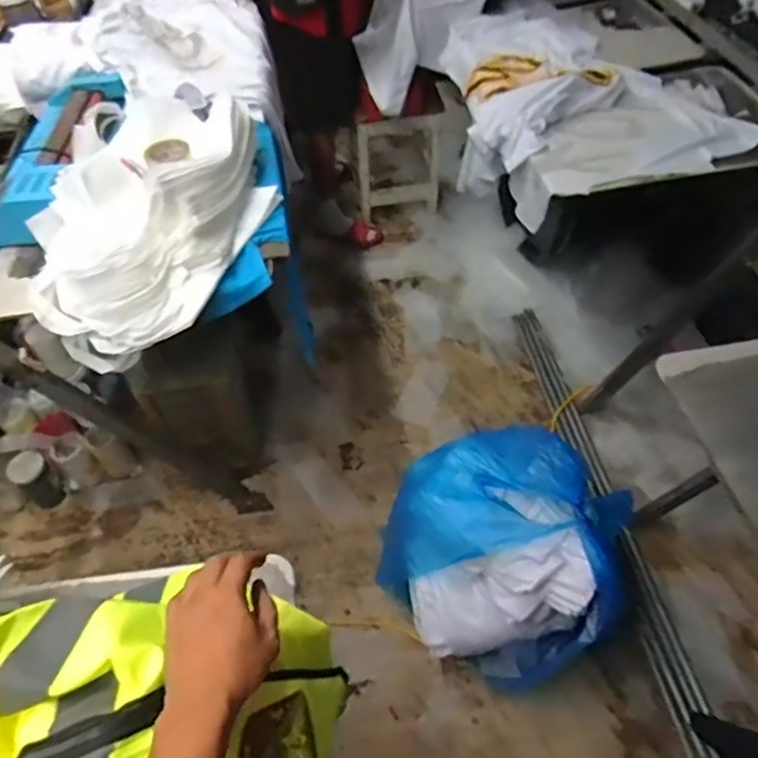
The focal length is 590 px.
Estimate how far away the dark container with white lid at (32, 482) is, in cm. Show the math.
Opposite edges: (14, 455), (61, 503)
Physical size: about 19.2 cm
Apparent size = sqrt((61 - 14)^2 + (503 - 455)^2) = 67 px
Distance = focal length * physical size / apparent size = 590 * 19.2 / 67 = 169.1 cm
